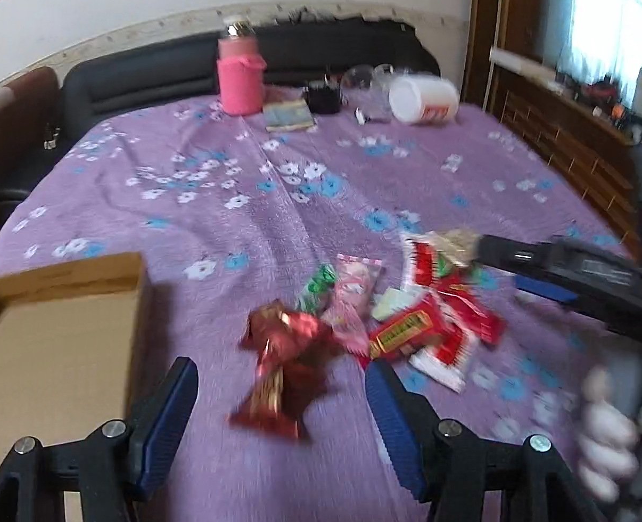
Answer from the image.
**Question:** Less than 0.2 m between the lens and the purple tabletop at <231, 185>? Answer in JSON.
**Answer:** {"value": false}

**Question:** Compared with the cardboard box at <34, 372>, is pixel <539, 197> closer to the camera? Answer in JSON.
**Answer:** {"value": false}

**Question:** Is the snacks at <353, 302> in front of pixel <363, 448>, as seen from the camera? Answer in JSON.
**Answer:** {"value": false}

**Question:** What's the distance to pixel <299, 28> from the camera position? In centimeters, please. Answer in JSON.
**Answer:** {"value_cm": 123.0}

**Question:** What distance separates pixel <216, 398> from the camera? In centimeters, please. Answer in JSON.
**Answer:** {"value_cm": 19.3}

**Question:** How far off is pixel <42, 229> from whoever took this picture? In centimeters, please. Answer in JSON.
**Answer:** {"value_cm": 30.1}

